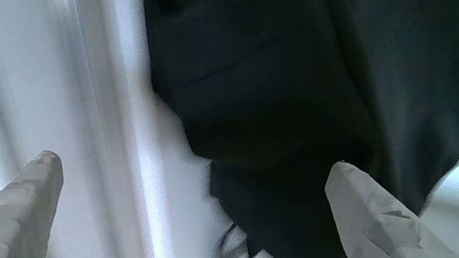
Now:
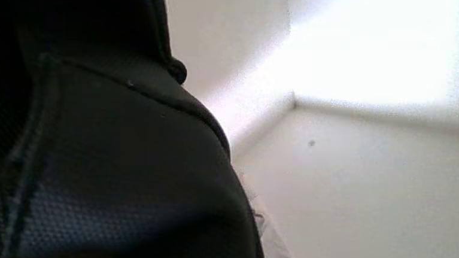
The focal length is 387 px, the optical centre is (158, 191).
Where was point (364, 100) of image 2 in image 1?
out of view
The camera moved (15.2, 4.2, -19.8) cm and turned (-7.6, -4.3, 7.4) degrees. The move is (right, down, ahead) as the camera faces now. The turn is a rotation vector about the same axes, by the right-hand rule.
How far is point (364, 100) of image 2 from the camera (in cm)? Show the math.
Same point in image 1: out of view, so can't triangulate
Depth ~ 61.9 cm
